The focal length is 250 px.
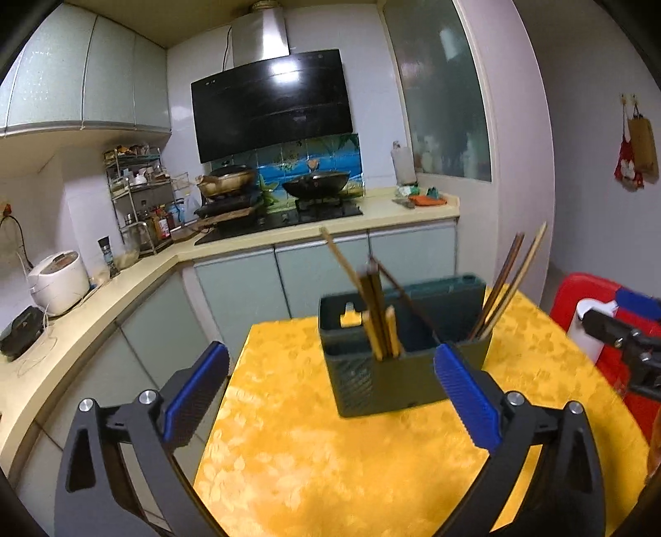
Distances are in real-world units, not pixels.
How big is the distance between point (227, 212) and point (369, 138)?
2.946ft

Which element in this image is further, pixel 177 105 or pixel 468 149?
pixel 177 105

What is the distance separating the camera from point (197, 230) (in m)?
1.252

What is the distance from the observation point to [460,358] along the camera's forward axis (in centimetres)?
9.1

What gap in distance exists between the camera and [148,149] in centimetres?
106.4

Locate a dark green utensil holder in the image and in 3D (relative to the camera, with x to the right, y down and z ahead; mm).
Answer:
(388, 384), at (73, 135, 288)

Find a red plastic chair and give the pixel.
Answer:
(586, 292)

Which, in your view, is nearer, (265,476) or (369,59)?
(265,476)

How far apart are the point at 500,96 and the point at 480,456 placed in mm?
905

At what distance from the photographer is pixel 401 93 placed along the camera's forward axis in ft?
3.870

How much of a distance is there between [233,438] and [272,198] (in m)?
1.338

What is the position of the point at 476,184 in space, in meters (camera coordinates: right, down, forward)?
(0.522, -0.320, 0.756)

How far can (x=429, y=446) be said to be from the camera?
0.251 m

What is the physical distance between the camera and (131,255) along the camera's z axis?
945 millimetres

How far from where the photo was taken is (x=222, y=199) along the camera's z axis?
1073 millimetres

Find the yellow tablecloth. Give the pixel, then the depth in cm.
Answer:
[313, 466], 25.4 cm

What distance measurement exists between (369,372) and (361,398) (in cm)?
5.2

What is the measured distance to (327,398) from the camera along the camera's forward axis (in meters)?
0.361

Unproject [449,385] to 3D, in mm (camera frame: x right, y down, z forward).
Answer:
(51, 47, 92)
